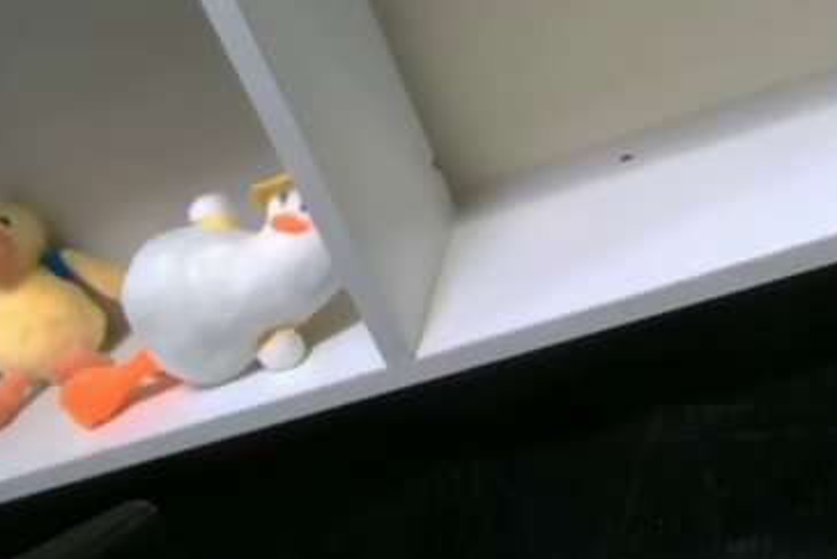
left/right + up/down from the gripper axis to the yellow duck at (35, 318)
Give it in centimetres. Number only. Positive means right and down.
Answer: -29, 14
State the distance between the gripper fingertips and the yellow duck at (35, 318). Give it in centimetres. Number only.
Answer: 43
